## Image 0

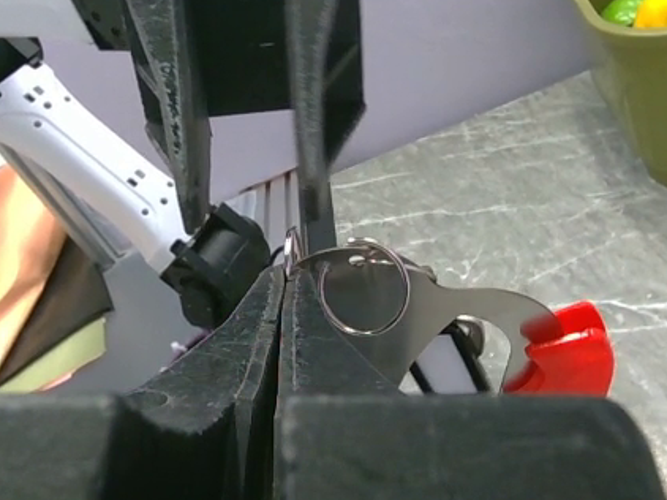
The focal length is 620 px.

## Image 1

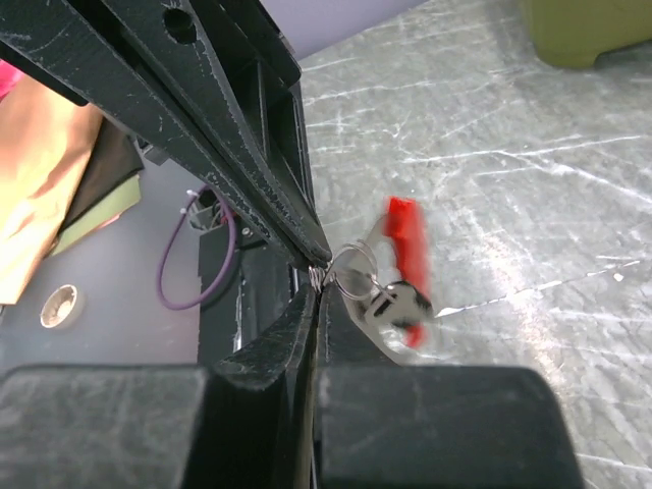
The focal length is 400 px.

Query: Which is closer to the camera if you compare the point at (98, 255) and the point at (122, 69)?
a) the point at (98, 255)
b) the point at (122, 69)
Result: b) the point at (122, 69)
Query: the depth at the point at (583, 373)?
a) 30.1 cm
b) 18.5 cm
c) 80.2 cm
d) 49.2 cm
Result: a) 30.1 cm
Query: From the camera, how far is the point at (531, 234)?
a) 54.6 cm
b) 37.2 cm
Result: b) 37.2 cm
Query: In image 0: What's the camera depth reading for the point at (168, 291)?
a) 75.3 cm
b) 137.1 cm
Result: a) 75.3 cm
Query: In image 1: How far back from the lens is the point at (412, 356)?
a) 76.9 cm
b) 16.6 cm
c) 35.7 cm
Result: c) 35.7 cm
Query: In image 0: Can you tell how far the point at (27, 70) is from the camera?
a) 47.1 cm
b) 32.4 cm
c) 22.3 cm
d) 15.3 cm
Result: a) 47.1 cm
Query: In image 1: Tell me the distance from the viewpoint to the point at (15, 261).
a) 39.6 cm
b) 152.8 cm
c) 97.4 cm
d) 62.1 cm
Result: d) 62.1 cm
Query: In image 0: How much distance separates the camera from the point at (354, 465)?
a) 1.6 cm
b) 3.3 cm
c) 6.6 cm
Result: b) 3.3 cm
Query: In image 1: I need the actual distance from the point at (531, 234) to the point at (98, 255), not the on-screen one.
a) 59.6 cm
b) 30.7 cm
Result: a) 59.6 cm
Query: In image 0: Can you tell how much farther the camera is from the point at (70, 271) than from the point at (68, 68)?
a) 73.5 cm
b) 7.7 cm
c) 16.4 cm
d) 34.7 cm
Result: c) 16.4 cm
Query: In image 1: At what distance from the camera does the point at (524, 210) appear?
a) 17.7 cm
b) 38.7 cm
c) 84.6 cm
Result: b) 38.7 cm
